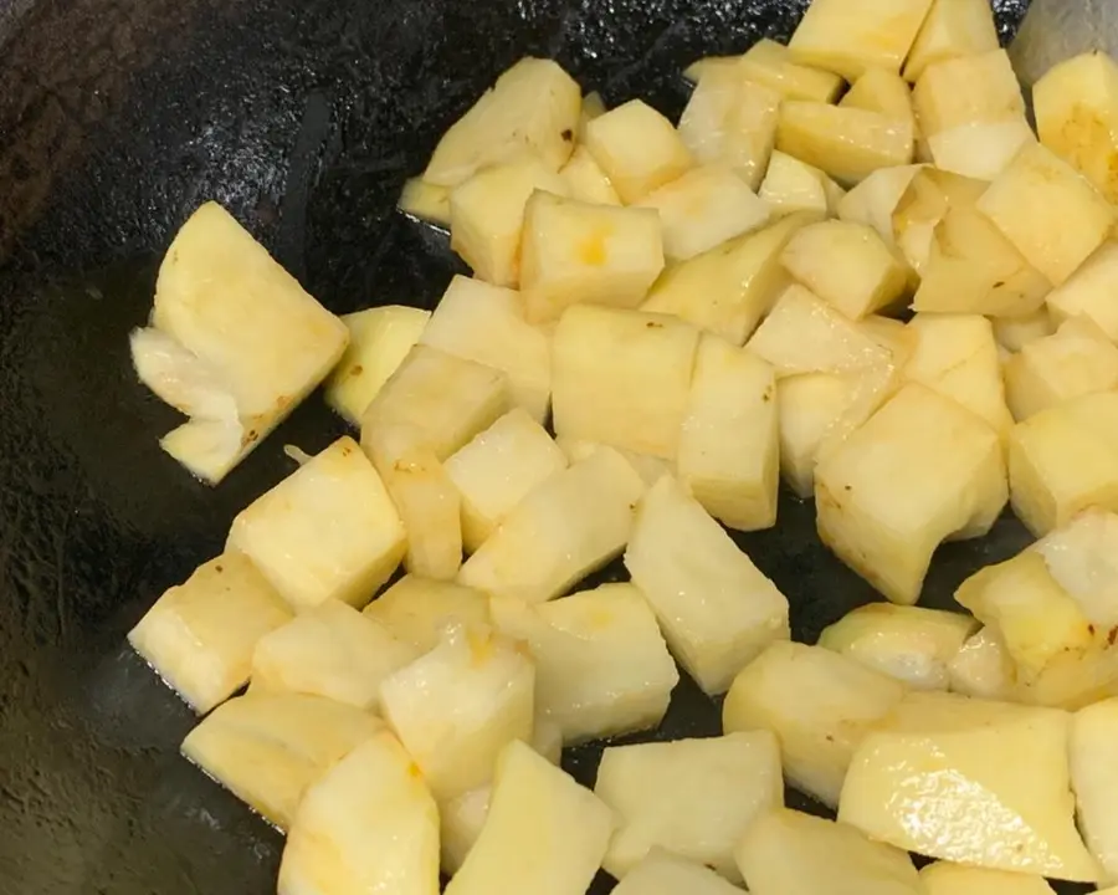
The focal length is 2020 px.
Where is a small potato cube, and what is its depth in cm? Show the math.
Location: (702, 588)
Edge pixels: (650, 489), (744, 665)
Span in the image = √((744 - 650)² + (665 - 489)²) = 200 px
Actual span ≈ 2.9 cm
Depth = focal length · actual span / span in the image = 2020 · 2.9 / 200 = 29.3 cm
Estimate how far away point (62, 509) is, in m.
0.295
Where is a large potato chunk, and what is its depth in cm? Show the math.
Location: (232, 342)
Edge pixels: (225, 210), (230, 469)
Span in the image = √((230 - 225)² + (469 - 210)²) = 259 px
Actual span ≈ 3.9 cm
Depth = focal length · actual span / span in the image = 2020 · 3.9 / 259 = 30.4 cm
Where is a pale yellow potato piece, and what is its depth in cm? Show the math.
Location: (970, 786)
Edge pixels: (856, 753), (1072, 813)
Span in the image = √((1072 - 856)² + (813 - 753)²) = 224 px
Actual span ≈ 2.9 cm
Depth = focal length · actual span / span in the image = 2020 · 2.9 / 224 = 26.2 cm
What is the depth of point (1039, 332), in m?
0.315
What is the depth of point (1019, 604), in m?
0.274
